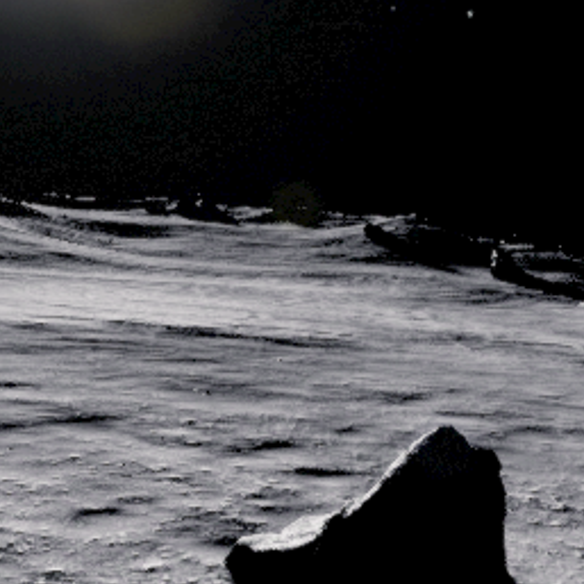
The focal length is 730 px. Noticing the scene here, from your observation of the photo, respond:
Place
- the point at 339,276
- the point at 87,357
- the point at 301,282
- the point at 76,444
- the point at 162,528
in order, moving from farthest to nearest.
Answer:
the point at 339,276 → the point at 301,282 → the point at 87,357 → the point at 76,444 → the point at 162,528

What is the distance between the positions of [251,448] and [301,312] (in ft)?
60.6

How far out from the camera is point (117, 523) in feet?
17.5

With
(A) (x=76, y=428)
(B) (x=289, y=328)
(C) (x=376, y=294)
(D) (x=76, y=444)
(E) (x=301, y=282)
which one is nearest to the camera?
(D) (x=76, y=444)

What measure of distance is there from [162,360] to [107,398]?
359 centimetres

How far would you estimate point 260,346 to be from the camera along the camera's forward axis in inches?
642

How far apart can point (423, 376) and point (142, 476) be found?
8.44 m

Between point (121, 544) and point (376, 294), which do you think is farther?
point (376, 294)

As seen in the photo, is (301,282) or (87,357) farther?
(301,282)

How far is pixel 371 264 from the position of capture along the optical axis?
7326 cm

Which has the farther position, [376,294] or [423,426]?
[376,294]

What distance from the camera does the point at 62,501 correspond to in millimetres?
5737

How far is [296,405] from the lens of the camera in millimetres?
10325

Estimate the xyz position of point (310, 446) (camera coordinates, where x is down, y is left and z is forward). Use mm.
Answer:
(1753, -234, 8096)

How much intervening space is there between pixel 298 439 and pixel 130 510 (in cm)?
303

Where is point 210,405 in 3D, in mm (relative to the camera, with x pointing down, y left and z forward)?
(1563, 1057, 9898)

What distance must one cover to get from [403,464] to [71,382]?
763cm

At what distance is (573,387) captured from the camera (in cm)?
1408

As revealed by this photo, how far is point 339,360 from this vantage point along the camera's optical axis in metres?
15.2

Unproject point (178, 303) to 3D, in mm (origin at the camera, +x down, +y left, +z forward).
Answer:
(476, 3758, 25302)

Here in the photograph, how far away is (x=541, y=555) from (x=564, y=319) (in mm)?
36763

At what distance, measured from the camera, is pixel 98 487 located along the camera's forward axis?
20.1 feet

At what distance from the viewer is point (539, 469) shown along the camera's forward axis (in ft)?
25.9
